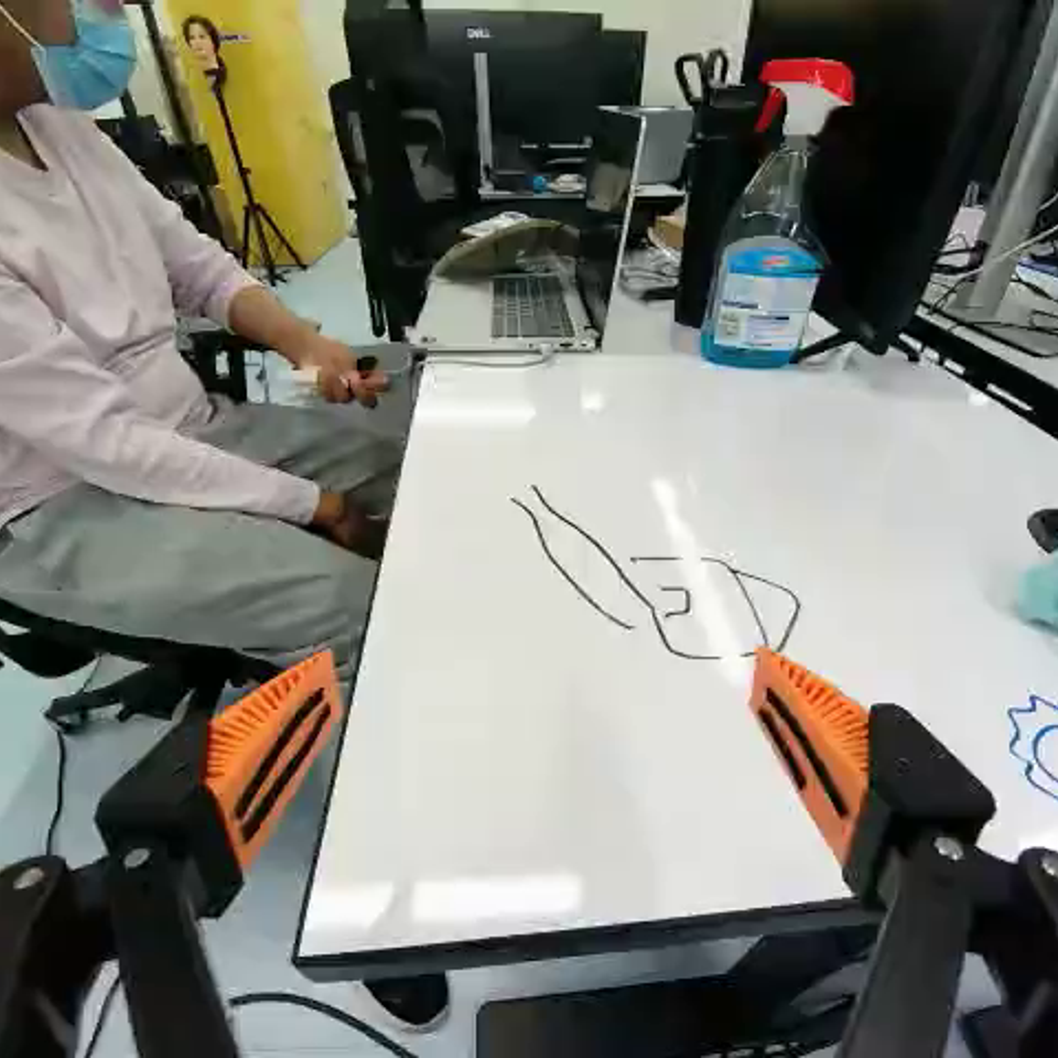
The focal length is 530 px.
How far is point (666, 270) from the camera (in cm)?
82.8
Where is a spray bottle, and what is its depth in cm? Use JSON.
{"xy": [772, 254], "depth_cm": 52.6}
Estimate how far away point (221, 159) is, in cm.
306.2
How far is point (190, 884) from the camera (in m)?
0.108
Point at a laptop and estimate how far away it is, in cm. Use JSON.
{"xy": [556, 307], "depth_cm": 69.7}
